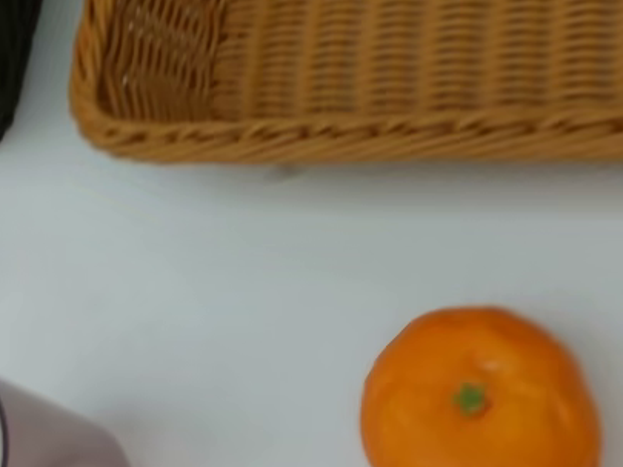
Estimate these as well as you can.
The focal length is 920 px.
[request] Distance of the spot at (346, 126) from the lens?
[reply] 0.302 metres.
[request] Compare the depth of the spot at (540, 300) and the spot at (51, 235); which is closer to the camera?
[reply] The spot at (540, 300).
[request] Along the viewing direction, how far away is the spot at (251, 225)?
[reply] 0.378 metres.
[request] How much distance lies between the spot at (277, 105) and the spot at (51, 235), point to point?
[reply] 0.114 metres.
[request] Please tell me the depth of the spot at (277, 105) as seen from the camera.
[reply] 0.388 metres.
